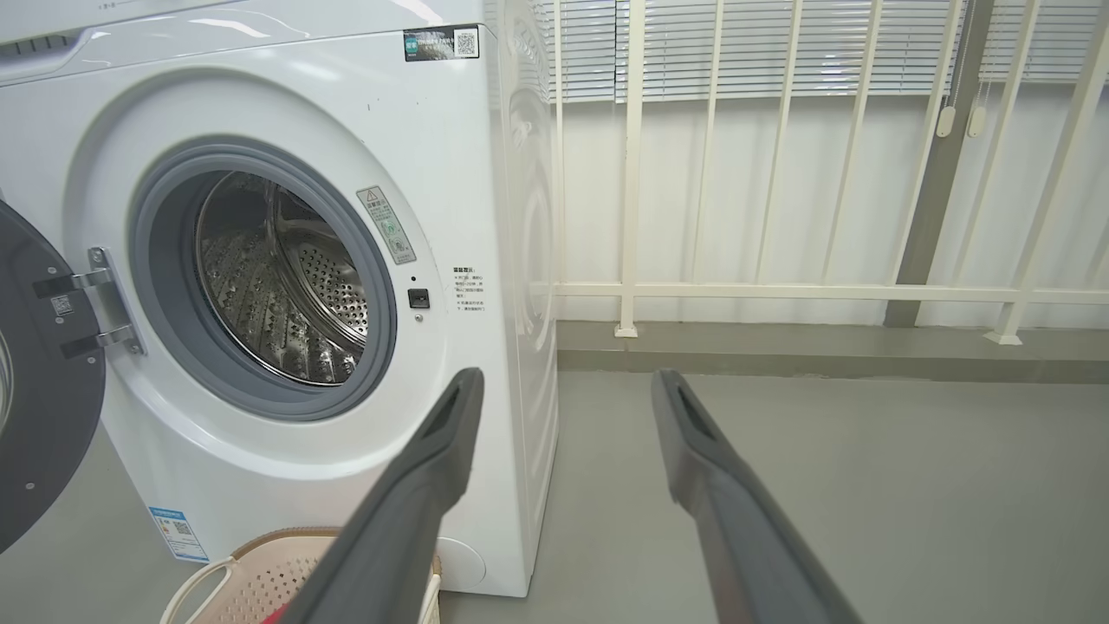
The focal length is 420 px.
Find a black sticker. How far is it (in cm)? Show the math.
Position in the image: (440, 44)
Edges: (403, 45), (479, 41)
Apparent size = sqrt((479 - 403)^2 + (45 - 41)^2) = 76 px
True size ≈ 6.7 cm
Depth = focal length * true size / apparent size = 420 * 6.7 / 76 = 37.0 cm
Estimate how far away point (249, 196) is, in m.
0.63
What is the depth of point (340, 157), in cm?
41.1
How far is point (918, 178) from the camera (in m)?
1.08
